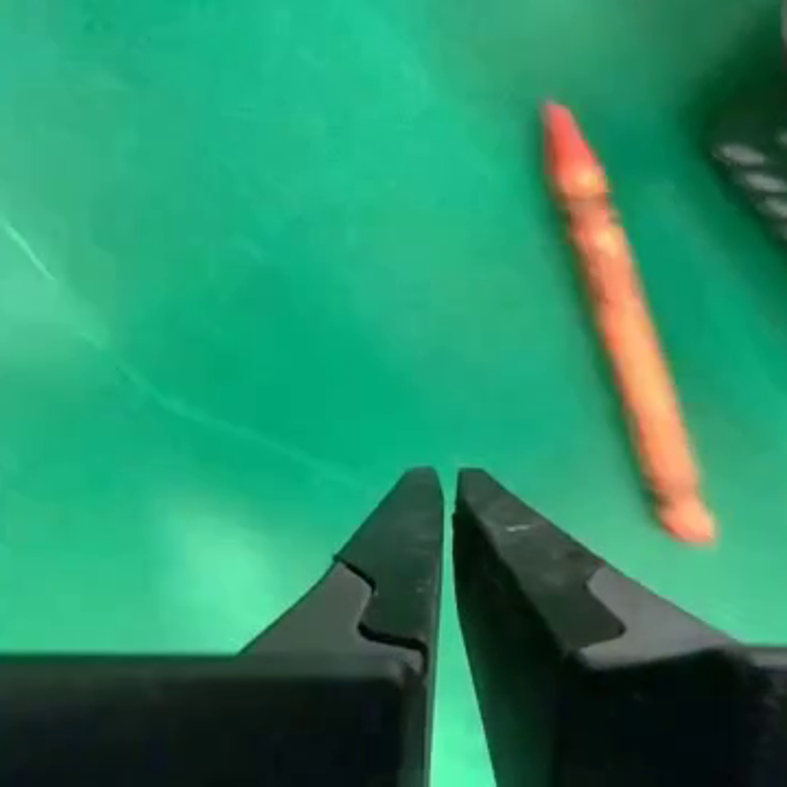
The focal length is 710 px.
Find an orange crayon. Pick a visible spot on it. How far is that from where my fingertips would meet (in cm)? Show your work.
Where the fingertips would meet: at (461, 508), depth ≈ 10.9 cm
Orange crayon: at (621, 322), depth ≈ 14.3 cm
Forward = object depth - fingertip depth = 14.3 - 10.9 = 3.4 cm
Right of the fingertips ≈ 3.6 cm
Down from the fingertips ≈ -3.1 cm
Distance = sqrt(forward^2 + right^2 + down^2) = sqrt(3.4^2 + 3.6^2 + (-3.1)^2) = 5.8 cm
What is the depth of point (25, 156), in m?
0.13
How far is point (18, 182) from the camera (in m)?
0.13
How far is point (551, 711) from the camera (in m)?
0.06
